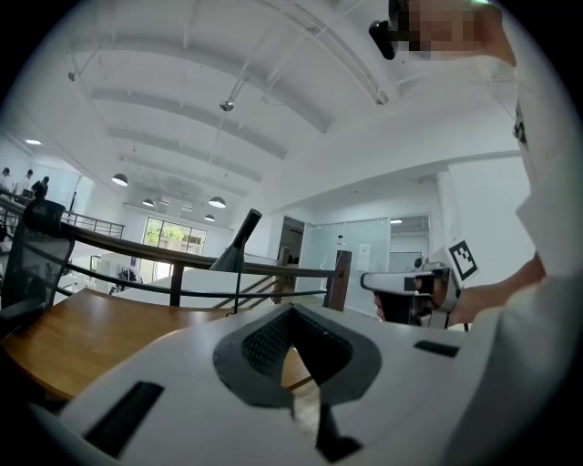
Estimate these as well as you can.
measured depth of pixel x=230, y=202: 6.5 metres
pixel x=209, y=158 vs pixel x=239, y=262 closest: Pixel x=239, y=262
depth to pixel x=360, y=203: 3.7 metres
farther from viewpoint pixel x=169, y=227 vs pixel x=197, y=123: Pixel x=169, y=227
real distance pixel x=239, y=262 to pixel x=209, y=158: 4.8 metres
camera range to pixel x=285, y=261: 2.9 metres
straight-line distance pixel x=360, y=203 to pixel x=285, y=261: 2.7 metres
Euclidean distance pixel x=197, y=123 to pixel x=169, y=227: 5.5 metres
